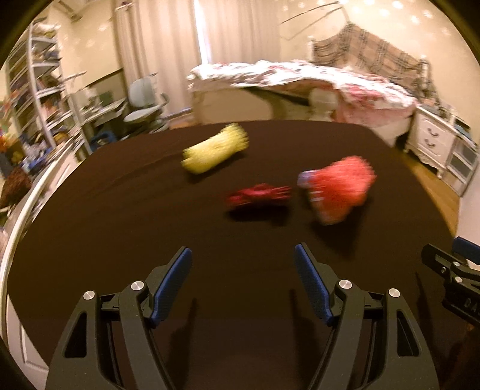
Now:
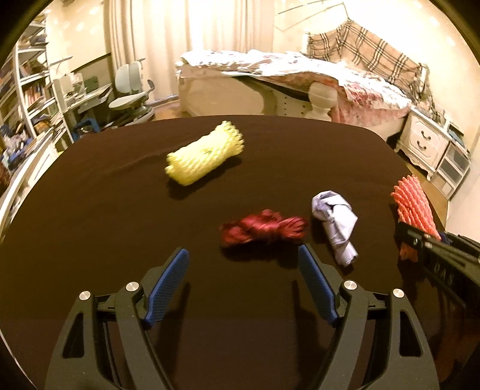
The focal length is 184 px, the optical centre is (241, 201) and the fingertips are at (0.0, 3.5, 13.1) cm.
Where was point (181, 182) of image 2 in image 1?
[195, 171]
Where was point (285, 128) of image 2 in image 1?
[286, 128]
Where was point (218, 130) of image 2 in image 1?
[227, 130]
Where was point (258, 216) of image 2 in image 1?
[256, 188]
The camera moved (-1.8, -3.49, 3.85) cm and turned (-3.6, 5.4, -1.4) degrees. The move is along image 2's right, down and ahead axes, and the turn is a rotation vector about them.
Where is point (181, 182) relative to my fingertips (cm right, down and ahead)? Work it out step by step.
In image 1: (195, 171)
Lens distortion: small
With the camera's turn undone = (195, 171) rotated by (3.6, -5.4, 1.4) degrees = (176, 157)
Shift in y = 157 - 182 = -25 px
Pixels from centre = 157 - 201 = -44 px
Depth = (focal length · move down - pixels from centre · move ahead) / shift = (184 · (-3.49) - (-44) · 3.85) / (-25) = (-642.16 - (-169.4)) / (-25) = -472.76 / (-25) = 18.9 cm
Right of the camera = (x - centre x) · depth / focal length = (181 - 241) · 18.9 / 184 = -6.2 cm
Down from the camera = (y - centre y) · depth / focal length = (182 - 201) · 18.9 / 184 = -2.0 cm
Offset = (right, down, depth) - fingertips = (-6.2, -2.0, 18.9) - (0.0, 3.5, 13.1) = (-6.2, -5.5, 5.8) cm
Between the fingers? no
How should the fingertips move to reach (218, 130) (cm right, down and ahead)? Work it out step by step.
In image 1: (227, 130)
Lens distortion: too large to triangulate
Depth ≈ 20.3 cm
Right of the camera ≈ -2.6 cm
Down from the camera ≈ -8.3 cm
Offset = (right, down, depth) - fingertips = (-2.6, -8.3, 20.3) - (0.0, 3.5, 13.1) = (-2.6, -11.8, 7.2) cm
Between the fingers? no
